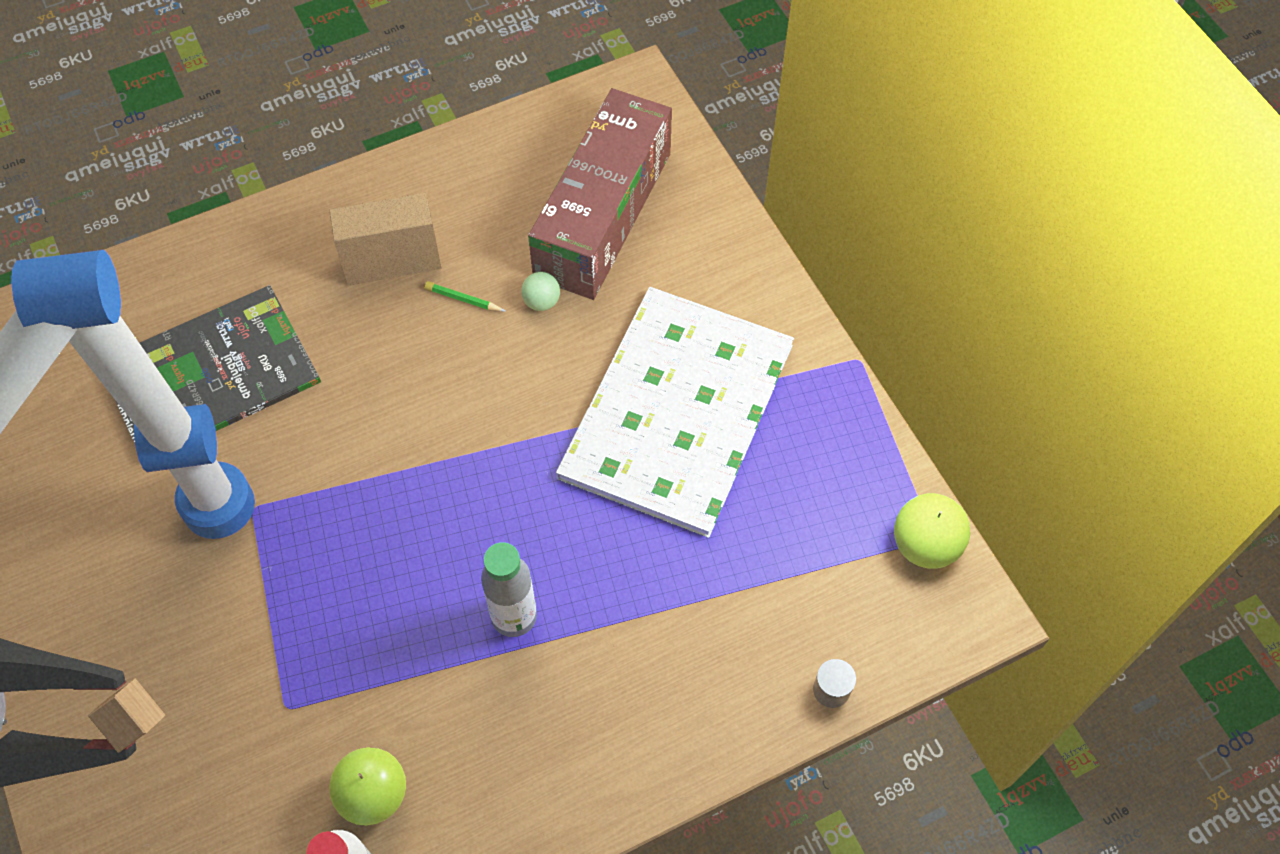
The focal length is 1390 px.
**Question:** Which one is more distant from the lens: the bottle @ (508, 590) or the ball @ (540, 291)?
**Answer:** ball

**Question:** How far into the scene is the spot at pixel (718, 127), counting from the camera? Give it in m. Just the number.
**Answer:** 2.72

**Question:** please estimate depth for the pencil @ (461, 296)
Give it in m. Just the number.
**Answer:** 1.44

